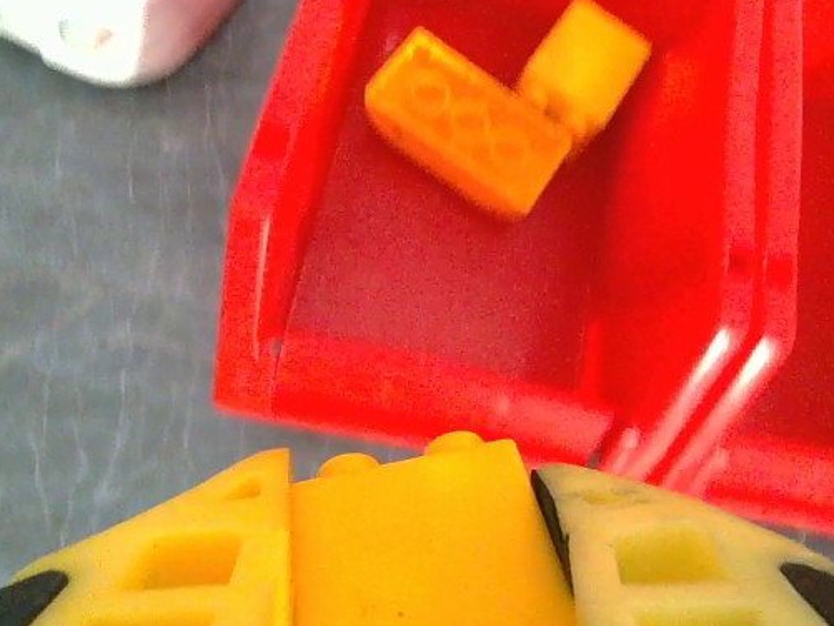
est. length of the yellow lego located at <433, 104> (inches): 2.6
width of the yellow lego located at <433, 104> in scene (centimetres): 3.7
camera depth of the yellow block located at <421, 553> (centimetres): 7.0
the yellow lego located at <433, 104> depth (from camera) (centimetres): 21.3
